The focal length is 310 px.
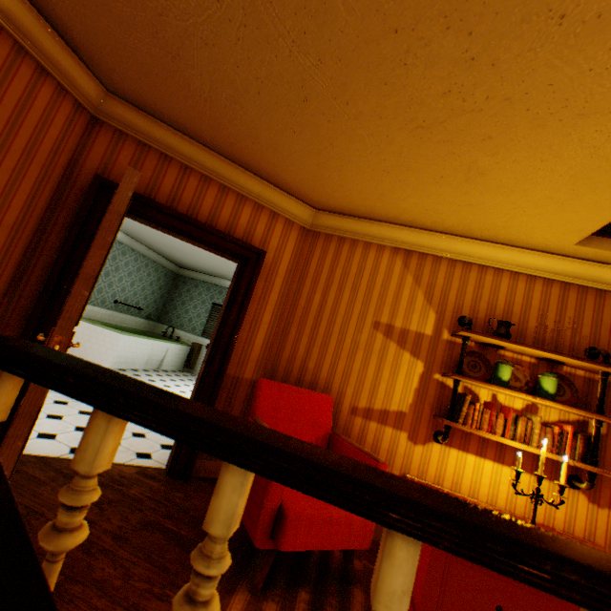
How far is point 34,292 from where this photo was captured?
2570 mm

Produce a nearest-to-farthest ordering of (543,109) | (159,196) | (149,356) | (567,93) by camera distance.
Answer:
(567,93) → (543,109) → (159,196) → (149,356)

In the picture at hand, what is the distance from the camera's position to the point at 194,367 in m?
9.51

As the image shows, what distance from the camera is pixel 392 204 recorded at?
3.15m

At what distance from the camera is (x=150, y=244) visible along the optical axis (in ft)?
27.7

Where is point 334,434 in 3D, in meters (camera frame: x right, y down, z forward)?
(0.27, 1.21, 2.85)

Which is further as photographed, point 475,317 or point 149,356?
point 149,356

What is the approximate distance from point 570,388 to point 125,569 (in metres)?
3.82

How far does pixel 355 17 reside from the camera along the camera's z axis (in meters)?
1.60

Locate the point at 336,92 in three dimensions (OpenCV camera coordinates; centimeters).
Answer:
(21, -144, 206)

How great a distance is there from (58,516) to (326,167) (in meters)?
2.92

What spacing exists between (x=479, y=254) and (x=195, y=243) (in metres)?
3.06

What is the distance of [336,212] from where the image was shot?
3.64m

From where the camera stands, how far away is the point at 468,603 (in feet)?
6.09

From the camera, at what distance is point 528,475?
2.85m

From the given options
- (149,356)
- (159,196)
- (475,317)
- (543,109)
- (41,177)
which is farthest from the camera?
(149,356)

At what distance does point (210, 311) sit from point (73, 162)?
7600mm

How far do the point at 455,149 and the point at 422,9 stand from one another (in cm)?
97

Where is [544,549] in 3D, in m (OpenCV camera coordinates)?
(0.38, 0.39, 0.48)

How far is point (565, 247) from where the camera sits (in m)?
2.98

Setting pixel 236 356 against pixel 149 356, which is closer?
pixel 236 356

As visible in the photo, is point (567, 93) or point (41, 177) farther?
point (41, 177)

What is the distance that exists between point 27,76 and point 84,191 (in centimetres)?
83
